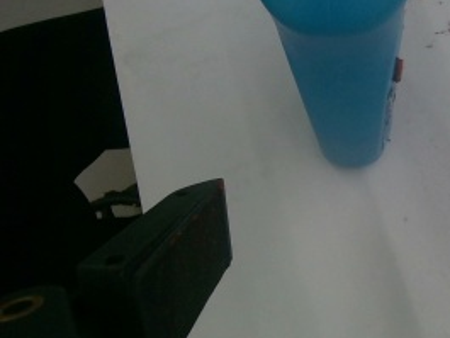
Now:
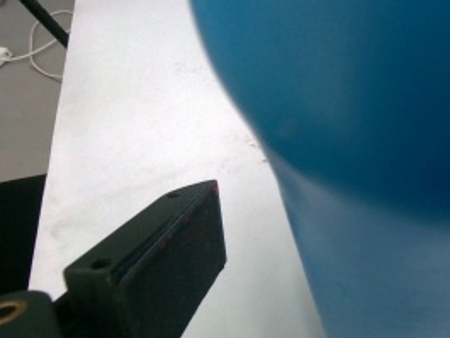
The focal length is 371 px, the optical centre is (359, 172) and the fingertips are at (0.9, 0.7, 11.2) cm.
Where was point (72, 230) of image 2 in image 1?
[137, 59]
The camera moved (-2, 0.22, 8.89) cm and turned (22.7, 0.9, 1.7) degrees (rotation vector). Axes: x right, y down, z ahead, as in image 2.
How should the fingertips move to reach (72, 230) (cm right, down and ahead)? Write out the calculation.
Same point in image 1: (137, 59)
Lens distortion: small
Corrected for the turn = (137, 59) rotated by (-22.7, -0.9, -1.7) degrees = (136, 216)
Disparity in x = 136 − 72 = 64 px
Pixels from centre = 136 − 359 = -223 px
Depth = (focal length × move right − pixels from centre × move ahead) ÷ disparity = (371 × (-2) − (-223) × 8.89) ÷ 64 = (-742 − (-1982.47)) ÷ 64 = 1240.47 ÷ 64 = 19.4 cm
Right of the camera ≈ -15.2 cm
Down from the camera ≈ 3.0 cm
Offset = (right, down, depth) − fingertips = (-15.2, 3.0, 19.4) − (0.9, 0.7, 11.2) = (-16.1, 2.3, 8.2) cm
Between the fingers? no
